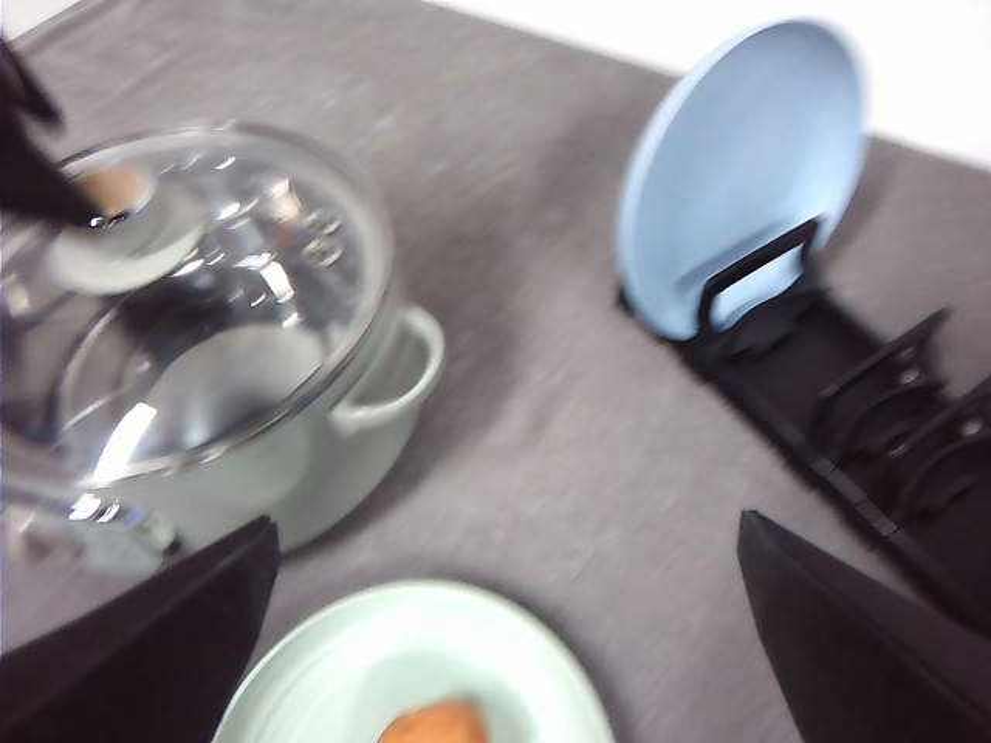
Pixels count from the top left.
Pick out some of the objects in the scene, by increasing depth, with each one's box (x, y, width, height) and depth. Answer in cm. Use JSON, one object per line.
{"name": "orange food piece", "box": [74, 166, 68, 51], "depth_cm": 32.2}
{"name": "light green plate", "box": [215, 580, 398, 163], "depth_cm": 38.0}
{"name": "black dish rack", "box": [663, 220, 328, 415], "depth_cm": 43.7}
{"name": "light blue plate", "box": [618, 22, 248, 317], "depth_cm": 44.5}
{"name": "glass pot lid", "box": [0, 124, 392, 362], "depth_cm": 46.6}

